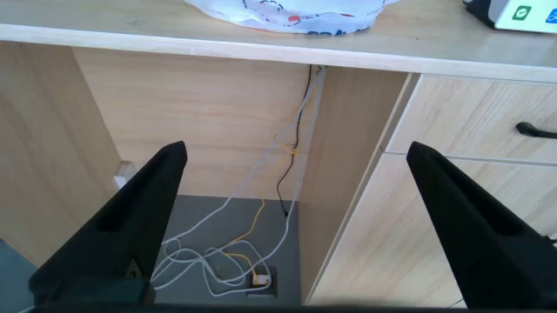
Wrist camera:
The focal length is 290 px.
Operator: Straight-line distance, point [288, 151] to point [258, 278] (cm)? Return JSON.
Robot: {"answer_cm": 50}
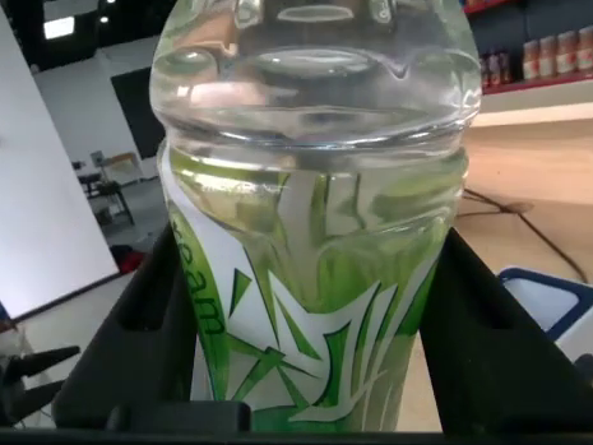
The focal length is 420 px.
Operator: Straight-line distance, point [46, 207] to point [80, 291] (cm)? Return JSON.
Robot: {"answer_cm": 77}
